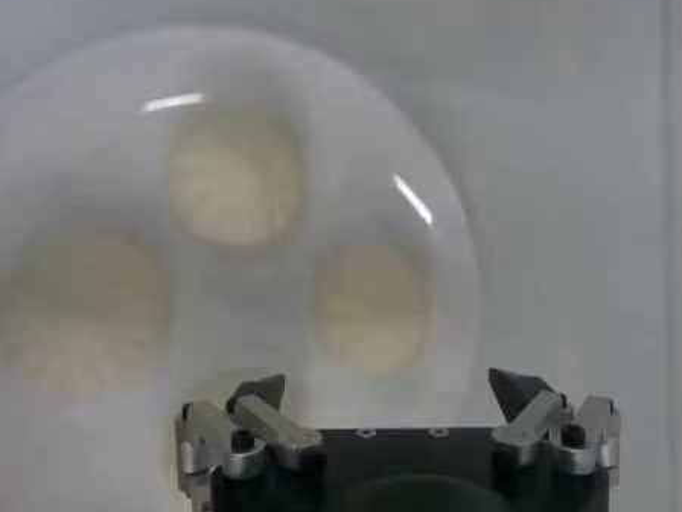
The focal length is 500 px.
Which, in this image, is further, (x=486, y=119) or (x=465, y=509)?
(x=486, y=119)

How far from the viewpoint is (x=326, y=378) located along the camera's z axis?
0.330m

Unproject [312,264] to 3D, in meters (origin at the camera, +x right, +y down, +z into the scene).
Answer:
(-0.018, 0.006, 0.330)

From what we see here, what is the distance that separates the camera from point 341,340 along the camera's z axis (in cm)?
33.5

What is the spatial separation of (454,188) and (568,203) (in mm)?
117

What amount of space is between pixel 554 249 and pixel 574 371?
0.347 feet

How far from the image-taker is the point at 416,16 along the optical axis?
1.235 feet

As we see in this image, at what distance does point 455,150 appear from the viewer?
15.05 inches

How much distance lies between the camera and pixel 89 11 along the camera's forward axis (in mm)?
297

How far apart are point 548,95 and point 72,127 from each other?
1.171ft

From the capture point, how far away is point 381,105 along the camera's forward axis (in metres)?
0.359

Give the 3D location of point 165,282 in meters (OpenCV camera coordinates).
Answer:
(-0.102, 0.016, 0.298)

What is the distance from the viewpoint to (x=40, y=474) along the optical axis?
270 millimetres

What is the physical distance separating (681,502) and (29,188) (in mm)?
566

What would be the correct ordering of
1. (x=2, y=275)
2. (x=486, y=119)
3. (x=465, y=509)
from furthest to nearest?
(x=486, y=119)
(x=2, y=275)
(x=465, y=509)

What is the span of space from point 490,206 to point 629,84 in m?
0.203

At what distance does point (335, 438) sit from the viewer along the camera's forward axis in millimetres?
165

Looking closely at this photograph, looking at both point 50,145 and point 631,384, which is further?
point 631,384

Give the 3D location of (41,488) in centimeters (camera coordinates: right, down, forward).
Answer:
(-15.8, 12.3, 26.9)

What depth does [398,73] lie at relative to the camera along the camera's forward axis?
1.208 ft

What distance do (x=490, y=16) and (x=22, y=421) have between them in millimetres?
424

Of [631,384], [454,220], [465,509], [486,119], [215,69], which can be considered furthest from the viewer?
[631,384]

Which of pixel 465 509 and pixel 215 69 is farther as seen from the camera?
pixel 215 69
